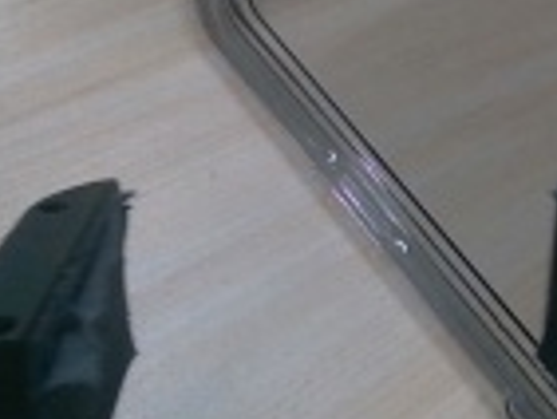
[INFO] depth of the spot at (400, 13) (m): 0.228
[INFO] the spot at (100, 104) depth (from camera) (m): 0.183
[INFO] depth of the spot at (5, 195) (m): 0.166
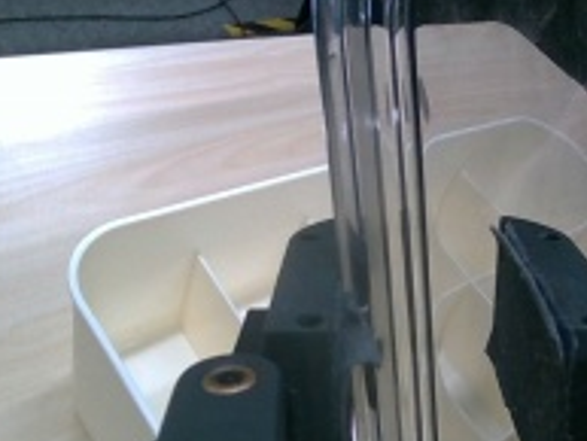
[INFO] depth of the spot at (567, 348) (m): 0.070
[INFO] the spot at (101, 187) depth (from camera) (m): 0.347
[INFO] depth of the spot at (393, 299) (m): 0.086
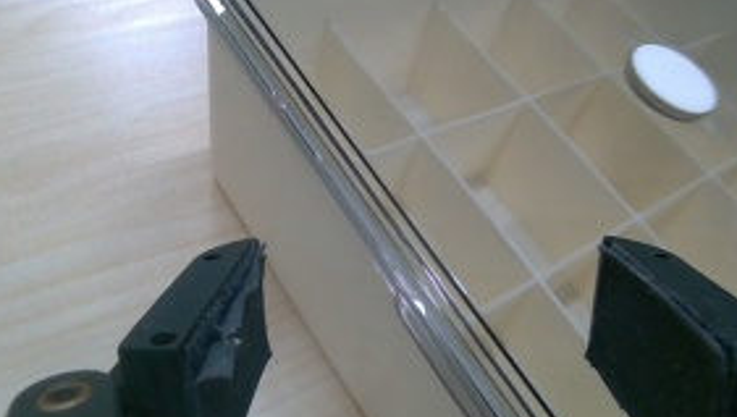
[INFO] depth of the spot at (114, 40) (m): 0.257
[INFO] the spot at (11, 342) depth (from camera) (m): 0.172
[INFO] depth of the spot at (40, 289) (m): 0.183
